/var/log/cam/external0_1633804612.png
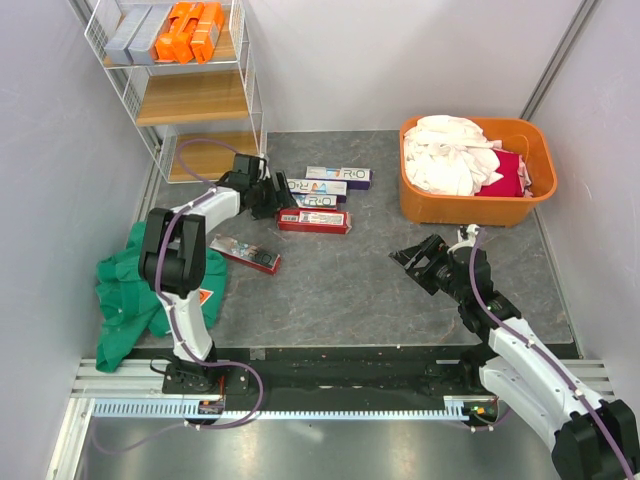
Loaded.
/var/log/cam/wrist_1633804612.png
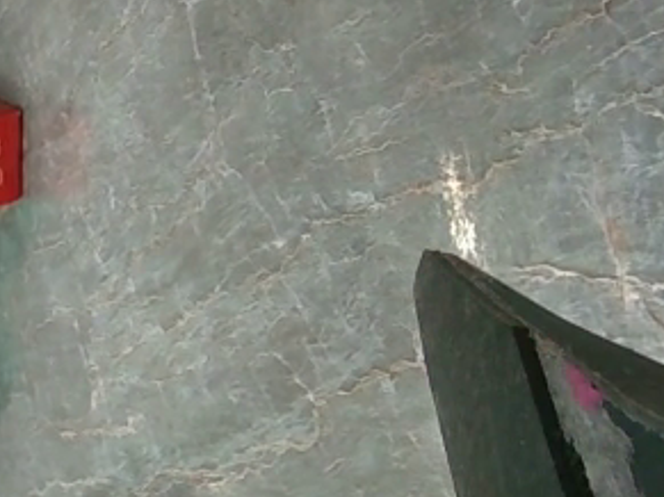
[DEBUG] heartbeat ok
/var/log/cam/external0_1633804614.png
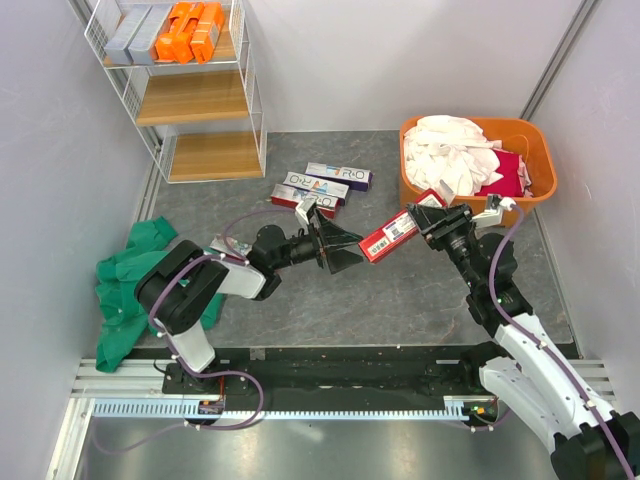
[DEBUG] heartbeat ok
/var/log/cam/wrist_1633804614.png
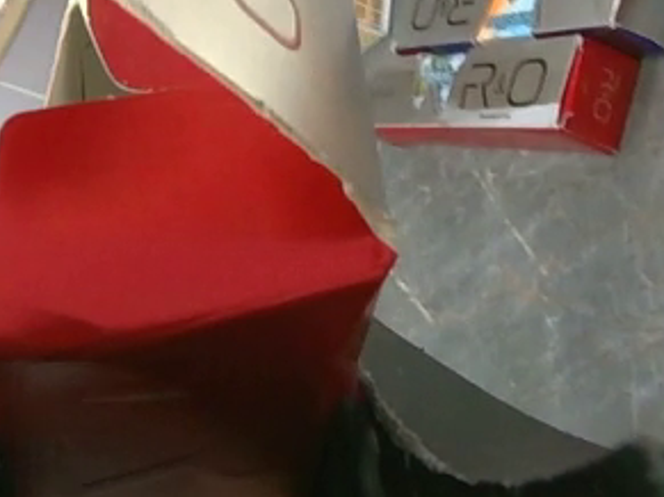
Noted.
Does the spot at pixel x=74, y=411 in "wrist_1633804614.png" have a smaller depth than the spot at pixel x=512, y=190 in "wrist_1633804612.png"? yes
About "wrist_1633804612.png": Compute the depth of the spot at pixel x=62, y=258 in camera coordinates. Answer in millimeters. about 424 millimetres
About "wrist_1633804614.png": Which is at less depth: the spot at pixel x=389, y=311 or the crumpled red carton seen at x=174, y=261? the crumpled red carton seen at x=174, y=261
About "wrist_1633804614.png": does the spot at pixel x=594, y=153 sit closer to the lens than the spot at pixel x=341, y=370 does no
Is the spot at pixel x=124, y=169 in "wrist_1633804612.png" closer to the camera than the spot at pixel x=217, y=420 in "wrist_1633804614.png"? no
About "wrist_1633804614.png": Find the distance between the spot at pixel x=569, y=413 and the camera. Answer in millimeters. about 440 millimetres
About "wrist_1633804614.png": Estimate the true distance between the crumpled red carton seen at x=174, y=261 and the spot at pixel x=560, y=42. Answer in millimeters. about 396 millimetres
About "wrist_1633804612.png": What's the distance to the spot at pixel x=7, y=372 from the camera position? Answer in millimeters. about 493 millimetres
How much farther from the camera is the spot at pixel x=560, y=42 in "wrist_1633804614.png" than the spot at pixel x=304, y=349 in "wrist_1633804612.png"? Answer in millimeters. 135 millimetres
